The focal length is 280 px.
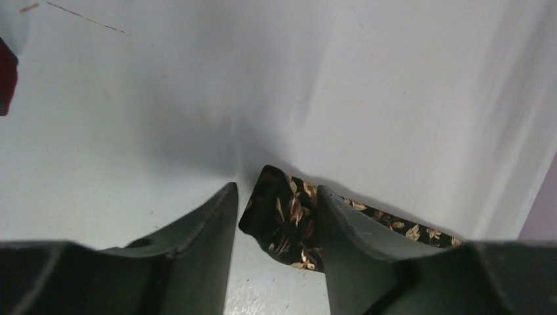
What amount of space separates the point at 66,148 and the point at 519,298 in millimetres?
139

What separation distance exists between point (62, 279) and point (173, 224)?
5.9 centimetres

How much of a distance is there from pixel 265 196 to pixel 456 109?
0.24 meters

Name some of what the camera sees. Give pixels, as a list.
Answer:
- tie (282, 220)

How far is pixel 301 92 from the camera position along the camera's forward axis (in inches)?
6.58

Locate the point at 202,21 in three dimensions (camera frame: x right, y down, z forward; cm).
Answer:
(-3.5, -6.1, 12.6)

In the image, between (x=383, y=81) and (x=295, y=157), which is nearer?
(x=295, y=157)

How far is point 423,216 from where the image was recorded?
0.30m

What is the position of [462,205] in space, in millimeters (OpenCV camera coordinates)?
(227, 60, 351)

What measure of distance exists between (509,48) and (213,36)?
1.089ft

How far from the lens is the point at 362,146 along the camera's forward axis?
0.695 ft

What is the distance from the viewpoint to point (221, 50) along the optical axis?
0.13 metres

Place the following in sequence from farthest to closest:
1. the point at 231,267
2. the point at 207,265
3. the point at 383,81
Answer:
the point at 383,81, the point at 231,267, the point at 207,265

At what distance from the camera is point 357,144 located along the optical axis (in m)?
0.21

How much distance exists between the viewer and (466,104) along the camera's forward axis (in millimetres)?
282

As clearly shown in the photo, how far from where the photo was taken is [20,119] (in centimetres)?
10.2

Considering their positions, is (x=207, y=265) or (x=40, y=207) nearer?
(x=207, y=265)

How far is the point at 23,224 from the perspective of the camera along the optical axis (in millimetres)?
111
